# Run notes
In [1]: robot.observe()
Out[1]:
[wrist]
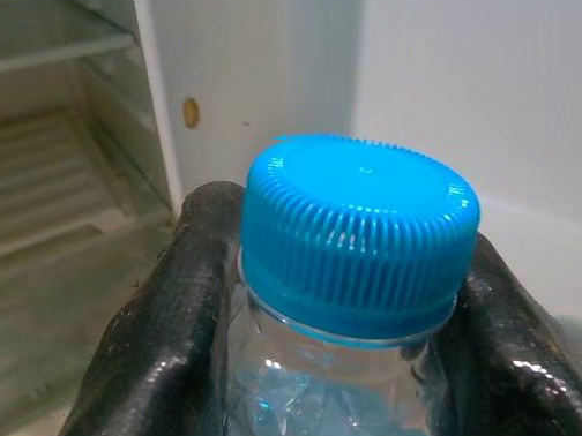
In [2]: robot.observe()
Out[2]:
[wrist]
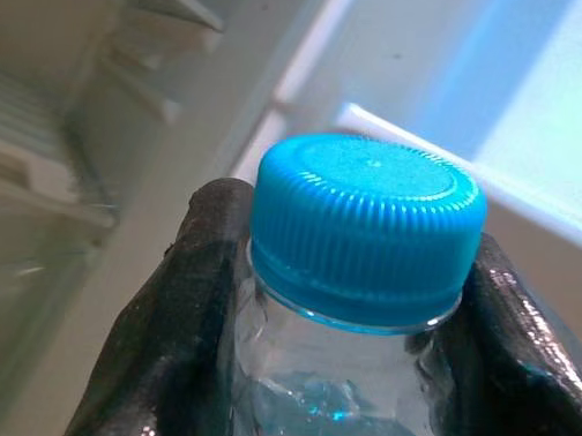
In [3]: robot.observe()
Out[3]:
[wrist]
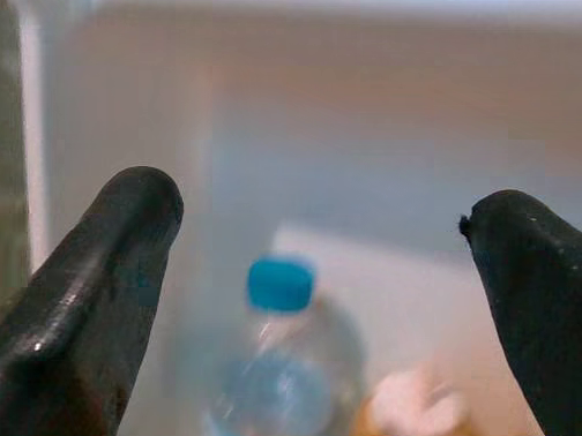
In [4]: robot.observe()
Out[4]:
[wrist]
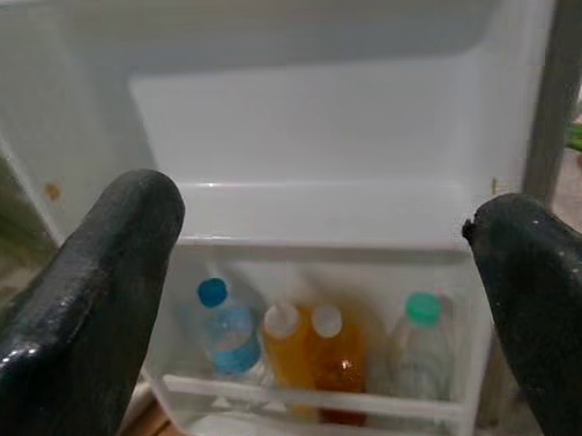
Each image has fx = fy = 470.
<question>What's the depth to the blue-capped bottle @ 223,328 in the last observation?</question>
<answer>Estimated at 466 mm.</answer>
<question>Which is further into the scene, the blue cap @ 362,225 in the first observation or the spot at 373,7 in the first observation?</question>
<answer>Looks like the spot at 373,7 in the first observation.</answer>
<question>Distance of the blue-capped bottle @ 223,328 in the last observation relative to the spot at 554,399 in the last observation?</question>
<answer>Best guess: 414 mm.</answer>
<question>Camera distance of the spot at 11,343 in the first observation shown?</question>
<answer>Approximately 468 mm.</answer>
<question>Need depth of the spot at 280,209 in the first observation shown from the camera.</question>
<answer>About 60 mm from the camera.</answer>
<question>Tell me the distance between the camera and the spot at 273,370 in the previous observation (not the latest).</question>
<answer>About 192 mm.</answer>
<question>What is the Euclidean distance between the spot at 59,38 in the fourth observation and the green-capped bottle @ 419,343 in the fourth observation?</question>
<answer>They're about 394 mm apart.</answer>
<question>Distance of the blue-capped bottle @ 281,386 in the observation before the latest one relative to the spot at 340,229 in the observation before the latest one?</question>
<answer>Somewhere around 69 mm.</answer>
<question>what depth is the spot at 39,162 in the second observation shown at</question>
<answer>338 mm, roughly.</answer>
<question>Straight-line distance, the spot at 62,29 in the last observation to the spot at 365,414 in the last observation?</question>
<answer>Around 451 mm, point to point.</answer>
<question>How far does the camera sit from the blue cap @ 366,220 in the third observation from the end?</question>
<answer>About 58 mm.</answer>
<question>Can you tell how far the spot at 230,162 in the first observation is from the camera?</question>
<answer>Depth: 215 mm.</answer>
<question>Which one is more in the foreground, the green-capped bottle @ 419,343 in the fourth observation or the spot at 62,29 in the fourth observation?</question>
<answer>Pretty sure it's the spot at 62,29 in the fourth observation.</answer>
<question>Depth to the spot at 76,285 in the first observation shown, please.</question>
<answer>The depth is 473 mm.</answer>
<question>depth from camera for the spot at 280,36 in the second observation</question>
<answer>303 mm, roughly.</answer>
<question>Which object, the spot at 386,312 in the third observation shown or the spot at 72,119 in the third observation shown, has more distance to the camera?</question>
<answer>My answer is the spot at 386,312 in the third observation shown.</answer>
